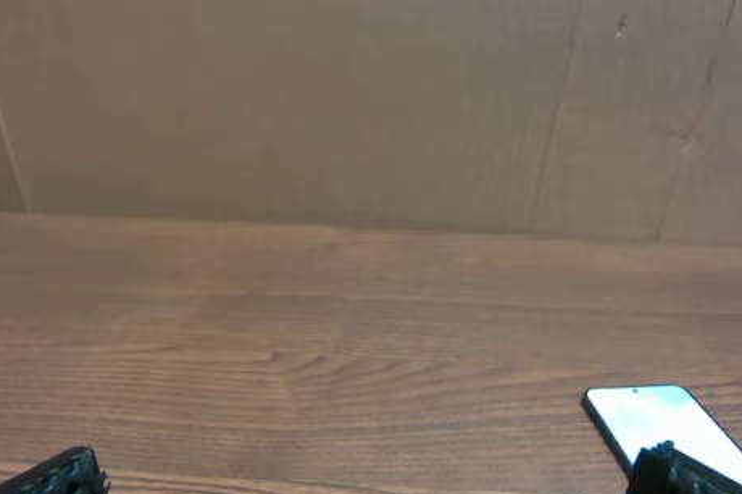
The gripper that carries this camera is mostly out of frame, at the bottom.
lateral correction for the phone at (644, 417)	right
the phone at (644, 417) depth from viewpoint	34 centimetres
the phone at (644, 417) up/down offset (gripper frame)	down 15 centimetres
